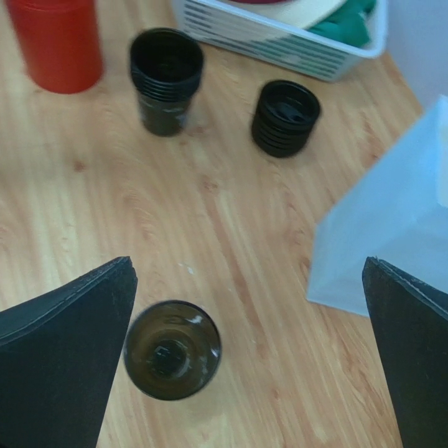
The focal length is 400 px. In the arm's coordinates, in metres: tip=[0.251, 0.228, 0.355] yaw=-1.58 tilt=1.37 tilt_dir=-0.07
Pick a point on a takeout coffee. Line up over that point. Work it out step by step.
Takeout coffee: pixel (172, 350)
Where the gripper would land: (163, 374)
Offset right in the picture ≈ 0.007 m
Offset up in the picture ≈ 0.025 m
Picture right, in the arm's axes = (cos(yaw), sin(yaw)) = (cos(-1.58), sin(-1.58)) = (-0.009, -1.000)
Picture up, in the arm's axes = (-sin(yaw), cos(yaw)) = (1.000, -0.009)
Move = offset right · picture right + offset up · picture up = 0.007 · (-0.009, -1.000) + 0.025 · (1.000, -0.009) = (0.025, -0.007) m
New position = tip + move = (0.251, 0.228) + (0.025, -0.007) = (0.276, 0.221) m
Length of the move = √(0.025² + (-0.007)²) = 0.026 m
Already lined up (within 0.02 m)? 0.026 ≥ 0.02, so no
